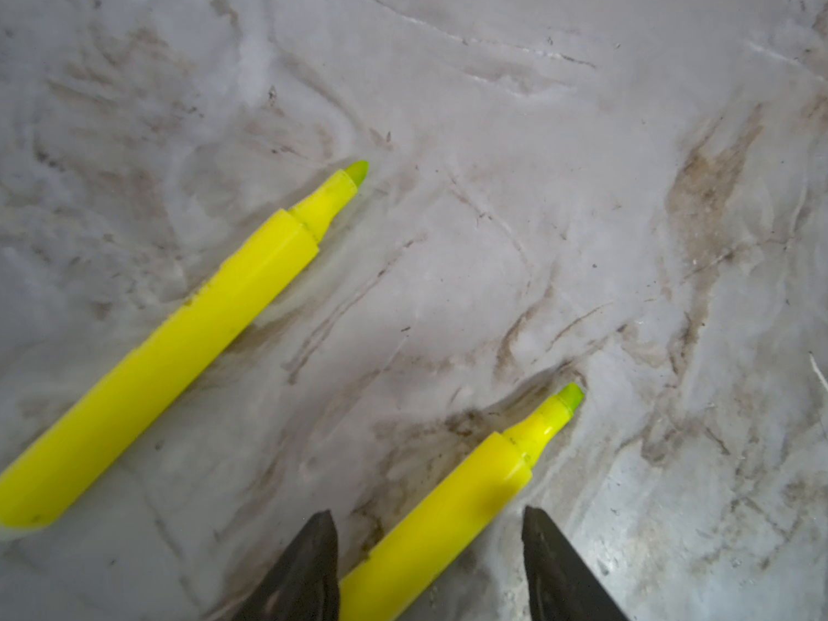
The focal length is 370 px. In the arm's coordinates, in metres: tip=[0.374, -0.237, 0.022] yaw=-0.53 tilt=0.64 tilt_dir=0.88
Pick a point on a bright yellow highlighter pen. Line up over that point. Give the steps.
Bright yellow highlighter pen: at (69, 456)
Going straight down, the gripper lands at: (427, 539)
Gap right in the image ≈ -0.084 m
Gap up in the image ≈ 0.021 m
Image right, in the arm's axes = (cos(yaw), sin(yaw)) = (cos(-0.53), sin(-0.53)) = (0.863, -0.506)
Image up, in the arm's axes = (-sin(yaw), cos(yaw)) = (0.506, 0.863)
Move = gap right * image right + gap up * image up = -0.084 * (0.863, -0.506) + 0.021 * (0.506, 0.863) = (-0.062, 0.061) m
New position = tip + move = (0.374, -0.237) + (-0.062, 0.061) = (0.312, -0.176) m
Length of the move = sqrt((-0.062)^2 + 0.061^2) = 0.087 m
Lined up before moving (within 0.02 m)? 0.087 >= 0.02, so no
